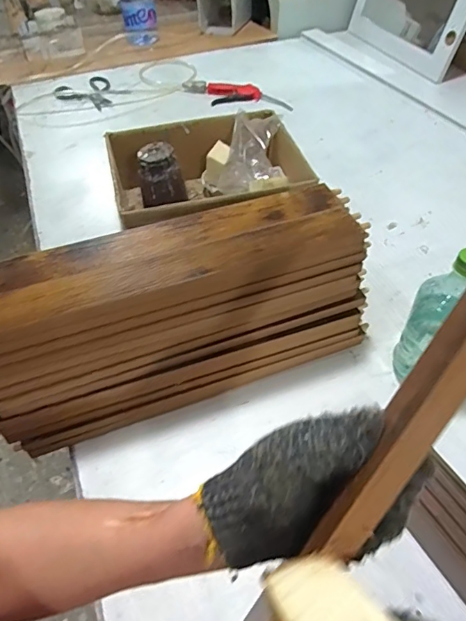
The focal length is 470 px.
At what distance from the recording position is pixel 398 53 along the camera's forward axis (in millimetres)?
1338

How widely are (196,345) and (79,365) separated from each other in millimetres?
135

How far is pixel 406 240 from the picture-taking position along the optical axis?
0.840 metres

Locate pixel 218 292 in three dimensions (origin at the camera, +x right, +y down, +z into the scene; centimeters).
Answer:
(-1.6, -2.0, 53.0)

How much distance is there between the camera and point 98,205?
0.948m

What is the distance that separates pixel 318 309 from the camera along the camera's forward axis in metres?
0.605

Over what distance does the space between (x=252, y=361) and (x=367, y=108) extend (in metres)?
0.836

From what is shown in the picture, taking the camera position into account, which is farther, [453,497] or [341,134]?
[341,134]

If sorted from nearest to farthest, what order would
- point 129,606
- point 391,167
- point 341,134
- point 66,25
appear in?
point 129,606, point 391,167, point 341,134, point 66,25

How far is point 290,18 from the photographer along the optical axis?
1560 mm

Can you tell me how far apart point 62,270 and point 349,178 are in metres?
0.662

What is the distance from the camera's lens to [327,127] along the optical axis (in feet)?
3.693

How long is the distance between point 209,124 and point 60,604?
0.793 metres

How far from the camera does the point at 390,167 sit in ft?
3.291

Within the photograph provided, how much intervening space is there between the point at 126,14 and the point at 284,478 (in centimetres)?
158.7

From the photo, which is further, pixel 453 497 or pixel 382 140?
pixel 382 140

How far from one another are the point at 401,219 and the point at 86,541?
30.17 inches

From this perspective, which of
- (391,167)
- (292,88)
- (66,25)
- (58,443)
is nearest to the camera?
(58,443)

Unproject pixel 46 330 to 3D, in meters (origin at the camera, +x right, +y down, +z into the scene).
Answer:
(-0.189, 0.021, 0.479)

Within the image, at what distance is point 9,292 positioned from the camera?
1.631ft

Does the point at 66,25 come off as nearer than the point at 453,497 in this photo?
No

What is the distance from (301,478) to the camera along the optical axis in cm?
27.2

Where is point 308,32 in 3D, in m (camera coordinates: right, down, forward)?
(0.242, -0.890, 1.517)
